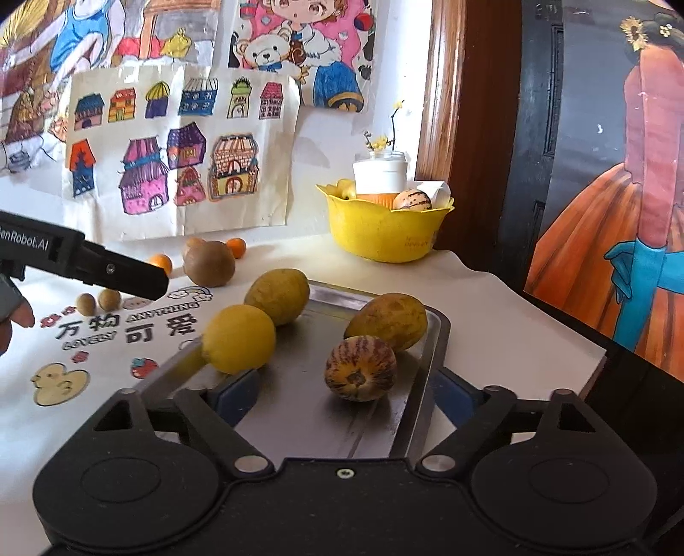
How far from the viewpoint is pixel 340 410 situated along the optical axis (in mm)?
228

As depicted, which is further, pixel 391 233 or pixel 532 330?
pixel 391 233

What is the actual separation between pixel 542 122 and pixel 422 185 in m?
0.352

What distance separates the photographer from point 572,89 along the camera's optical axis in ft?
1.395

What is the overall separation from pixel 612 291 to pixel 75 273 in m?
0.768

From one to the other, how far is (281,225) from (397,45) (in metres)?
0.428

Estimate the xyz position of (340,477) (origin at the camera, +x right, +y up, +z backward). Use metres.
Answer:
(-0.001, -0.034, -0.053)

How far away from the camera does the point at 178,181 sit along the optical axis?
1.319 feet

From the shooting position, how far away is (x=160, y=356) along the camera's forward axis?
254 mm

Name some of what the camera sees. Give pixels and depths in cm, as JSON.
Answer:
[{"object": "striped melon", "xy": [360, 368], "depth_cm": 21.7}, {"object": "brownish-yellow fruit", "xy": [387, 314], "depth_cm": 26.4}]

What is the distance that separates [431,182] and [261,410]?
434mm

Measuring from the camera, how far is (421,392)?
23.1cm

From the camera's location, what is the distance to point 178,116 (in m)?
0.358

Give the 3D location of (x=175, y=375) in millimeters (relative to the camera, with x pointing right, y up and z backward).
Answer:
(-137, -65, -227)

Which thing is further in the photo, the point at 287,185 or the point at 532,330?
the point at 287,185

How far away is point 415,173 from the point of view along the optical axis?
565 mm

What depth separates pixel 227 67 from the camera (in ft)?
1.182

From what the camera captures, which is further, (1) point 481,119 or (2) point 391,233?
(1) point 481,119
